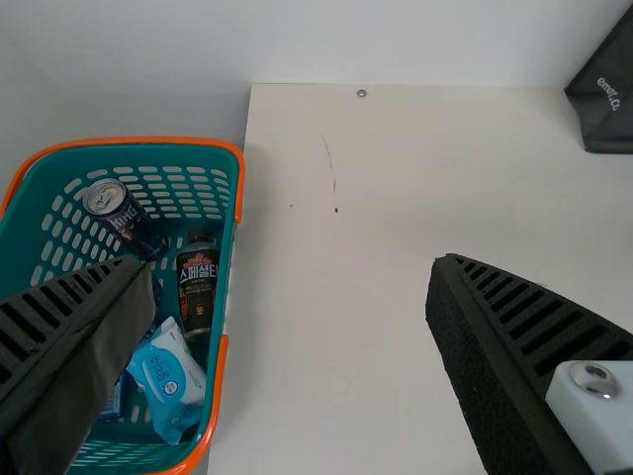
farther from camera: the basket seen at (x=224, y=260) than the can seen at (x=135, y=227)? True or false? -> false
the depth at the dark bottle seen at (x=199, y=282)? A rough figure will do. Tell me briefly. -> Approximately 526 mm.
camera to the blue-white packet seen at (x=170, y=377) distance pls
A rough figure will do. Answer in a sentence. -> I'd estimate 483 mm.
